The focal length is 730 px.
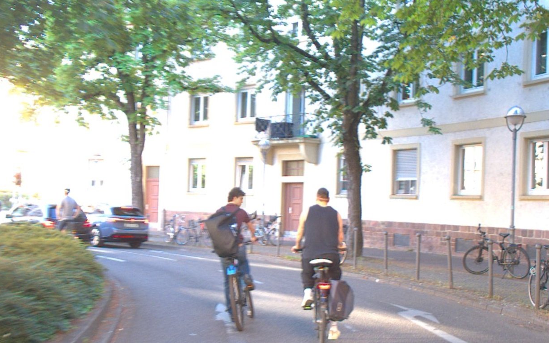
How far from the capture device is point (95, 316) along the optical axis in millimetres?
8293

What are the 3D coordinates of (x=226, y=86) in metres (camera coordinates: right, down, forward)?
(-2.21, -3.71, 33.26)

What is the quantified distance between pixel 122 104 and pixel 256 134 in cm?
593

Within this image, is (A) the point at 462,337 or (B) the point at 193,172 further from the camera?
(B) the point at 193,172

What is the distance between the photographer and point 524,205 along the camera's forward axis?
801 inches

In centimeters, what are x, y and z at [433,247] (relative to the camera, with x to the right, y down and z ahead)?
(518, 235, 2378)

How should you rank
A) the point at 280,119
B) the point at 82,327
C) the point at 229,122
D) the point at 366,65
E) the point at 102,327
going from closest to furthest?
the point at 82,327, the point at 102,327, the point at 366,65, the point at 280,119, the point at 229,122

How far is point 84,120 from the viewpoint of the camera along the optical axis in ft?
108

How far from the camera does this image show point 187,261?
64.8 ft

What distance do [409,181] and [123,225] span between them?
1003 centimetres

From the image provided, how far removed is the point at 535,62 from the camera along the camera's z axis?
20565 millimetres

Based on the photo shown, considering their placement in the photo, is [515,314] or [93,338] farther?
[515,314]

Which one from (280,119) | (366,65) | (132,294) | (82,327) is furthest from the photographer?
(280,119)

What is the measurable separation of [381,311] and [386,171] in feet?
49.7

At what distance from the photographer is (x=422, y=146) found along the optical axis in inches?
966

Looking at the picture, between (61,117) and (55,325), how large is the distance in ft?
90.2

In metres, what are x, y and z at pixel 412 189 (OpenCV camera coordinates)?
(4.73, 0.59, 25.14)

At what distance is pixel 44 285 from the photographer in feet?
21.8

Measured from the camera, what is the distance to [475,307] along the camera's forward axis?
11996 mm

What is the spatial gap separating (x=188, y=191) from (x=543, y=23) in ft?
78.0

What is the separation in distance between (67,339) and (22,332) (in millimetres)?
847

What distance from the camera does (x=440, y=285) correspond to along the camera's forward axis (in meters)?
14.9

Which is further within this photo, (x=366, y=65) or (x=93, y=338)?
(x=366, y=65)
